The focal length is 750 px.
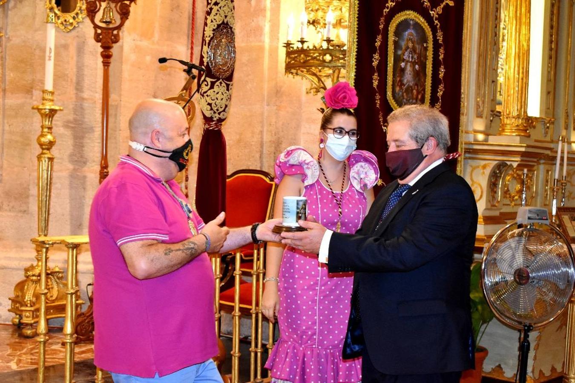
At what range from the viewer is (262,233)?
11.0ft

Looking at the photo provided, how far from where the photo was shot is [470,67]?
584 centimetres

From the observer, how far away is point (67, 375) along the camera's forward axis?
3.45 m

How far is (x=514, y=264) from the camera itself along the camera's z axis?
4016 mm

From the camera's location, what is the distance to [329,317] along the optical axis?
369 cm

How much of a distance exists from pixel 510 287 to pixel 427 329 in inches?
51.4

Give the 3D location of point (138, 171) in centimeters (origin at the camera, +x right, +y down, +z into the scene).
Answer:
(-56, -7, 284)

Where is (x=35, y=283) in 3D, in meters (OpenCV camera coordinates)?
(-1.97, 0.72, 5.90)

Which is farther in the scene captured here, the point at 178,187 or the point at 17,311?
the point at 17,311

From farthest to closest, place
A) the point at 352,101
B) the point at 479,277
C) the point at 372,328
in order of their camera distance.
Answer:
1. the point at 479,277
2. the point at 352,101
3. the point at 372,328

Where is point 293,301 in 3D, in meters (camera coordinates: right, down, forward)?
(0.03, 0.54, 3.71)

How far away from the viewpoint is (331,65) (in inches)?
230

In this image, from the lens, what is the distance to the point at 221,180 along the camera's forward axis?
14.9ft

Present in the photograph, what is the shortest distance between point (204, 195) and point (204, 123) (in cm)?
44

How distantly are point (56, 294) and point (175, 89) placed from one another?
6.78ft

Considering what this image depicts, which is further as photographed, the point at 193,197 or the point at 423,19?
the point at 193,197

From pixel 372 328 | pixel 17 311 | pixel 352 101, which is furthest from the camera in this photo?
pixel 17 311

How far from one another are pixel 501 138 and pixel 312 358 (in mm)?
2932

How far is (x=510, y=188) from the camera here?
6.04m

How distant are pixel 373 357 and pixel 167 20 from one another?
457cm

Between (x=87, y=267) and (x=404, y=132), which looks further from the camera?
(x=87, y=267)

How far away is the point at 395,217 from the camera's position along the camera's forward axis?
3020 mm

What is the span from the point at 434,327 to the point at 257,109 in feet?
13.8
